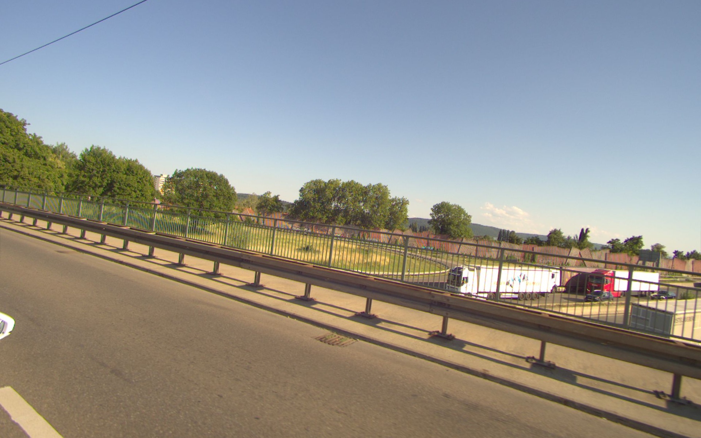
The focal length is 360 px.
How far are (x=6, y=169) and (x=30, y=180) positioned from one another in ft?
7.56

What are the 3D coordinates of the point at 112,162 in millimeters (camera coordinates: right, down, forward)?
(-48184, -12852, 72425)

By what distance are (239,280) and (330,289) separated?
291 centimetres

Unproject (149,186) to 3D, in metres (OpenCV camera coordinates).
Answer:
(-44.18, -8.93, 78.78)

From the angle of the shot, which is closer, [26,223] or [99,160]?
[26,223]

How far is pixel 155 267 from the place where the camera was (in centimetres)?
846

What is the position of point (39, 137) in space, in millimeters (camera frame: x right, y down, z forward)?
(-40188, -11304, 46314)

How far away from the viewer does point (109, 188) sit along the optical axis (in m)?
73.9

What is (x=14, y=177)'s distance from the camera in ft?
134

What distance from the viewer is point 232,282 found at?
7.78m

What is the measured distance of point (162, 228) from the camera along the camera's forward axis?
15.1m

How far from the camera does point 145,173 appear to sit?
7887cm

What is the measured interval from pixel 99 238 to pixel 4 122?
165 ft

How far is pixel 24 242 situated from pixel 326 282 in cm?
997

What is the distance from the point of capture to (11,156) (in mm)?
40999

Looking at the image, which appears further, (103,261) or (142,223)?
(142,223)

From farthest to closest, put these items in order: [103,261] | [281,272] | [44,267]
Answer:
1. [103,261]
2. [44,267]
3. [281,272]

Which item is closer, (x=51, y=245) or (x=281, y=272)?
(x=281, y=272)

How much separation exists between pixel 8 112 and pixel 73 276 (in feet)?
190

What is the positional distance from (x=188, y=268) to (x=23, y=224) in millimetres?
10377

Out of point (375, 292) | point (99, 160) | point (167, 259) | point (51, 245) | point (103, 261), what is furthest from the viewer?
point (99, 160)

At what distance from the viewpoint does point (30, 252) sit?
29.7 ft

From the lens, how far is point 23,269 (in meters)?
6.83
